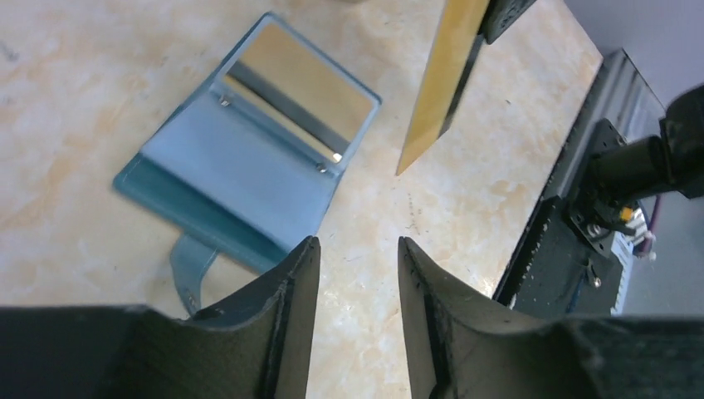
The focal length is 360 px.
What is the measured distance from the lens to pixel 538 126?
39.4 centimetres

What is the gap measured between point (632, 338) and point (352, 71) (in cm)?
27.3

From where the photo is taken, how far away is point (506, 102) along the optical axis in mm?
375

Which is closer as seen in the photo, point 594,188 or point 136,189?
point 136,189

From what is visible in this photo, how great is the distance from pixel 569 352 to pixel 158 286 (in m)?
0.188

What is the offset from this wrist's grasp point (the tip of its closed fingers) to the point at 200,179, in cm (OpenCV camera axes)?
(-7.6, -2.9, 2.3)

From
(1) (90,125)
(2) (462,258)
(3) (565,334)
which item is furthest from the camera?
(2) (462,258)

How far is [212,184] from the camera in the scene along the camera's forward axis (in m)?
0.175

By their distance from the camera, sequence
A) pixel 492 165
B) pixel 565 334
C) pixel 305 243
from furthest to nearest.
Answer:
pixel 492 165 > pixel 305 243 > pixel 565 334

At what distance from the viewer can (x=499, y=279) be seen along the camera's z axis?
29.7cm

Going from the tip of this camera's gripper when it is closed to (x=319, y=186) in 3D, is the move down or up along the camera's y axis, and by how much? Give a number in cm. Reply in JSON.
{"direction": "up", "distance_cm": 2.7}

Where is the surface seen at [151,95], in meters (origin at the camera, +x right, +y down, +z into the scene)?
(-0.115, -0.058, 0.199)

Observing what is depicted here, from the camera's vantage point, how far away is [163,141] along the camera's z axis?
17.2 centimetres

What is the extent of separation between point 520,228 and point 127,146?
0.311 m

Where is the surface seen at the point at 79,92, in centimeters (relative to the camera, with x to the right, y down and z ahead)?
(-14.2, -5.5, 18.1)

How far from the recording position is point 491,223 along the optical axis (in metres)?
0.311

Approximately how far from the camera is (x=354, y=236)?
9.41 inches

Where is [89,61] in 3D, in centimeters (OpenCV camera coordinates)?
(-14.2, -7.3, 18.7)

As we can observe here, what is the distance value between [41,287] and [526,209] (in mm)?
354

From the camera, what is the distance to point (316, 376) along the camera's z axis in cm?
20.2

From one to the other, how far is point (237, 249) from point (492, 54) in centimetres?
34.4

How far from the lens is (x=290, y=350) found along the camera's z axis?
85 millimetres

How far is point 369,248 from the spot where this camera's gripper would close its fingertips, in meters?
0.094

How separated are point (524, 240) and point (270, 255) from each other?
241mm

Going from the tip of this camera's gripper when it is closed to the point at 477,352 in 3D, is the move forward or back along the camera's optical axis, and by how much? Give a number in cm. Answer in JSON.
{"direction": "back", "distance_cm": 10.2}

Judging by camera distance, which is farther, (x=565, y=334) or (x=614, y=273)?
(x=614, y=273)

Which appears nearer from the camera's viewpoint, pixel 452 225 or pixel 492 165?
pixel 452 225
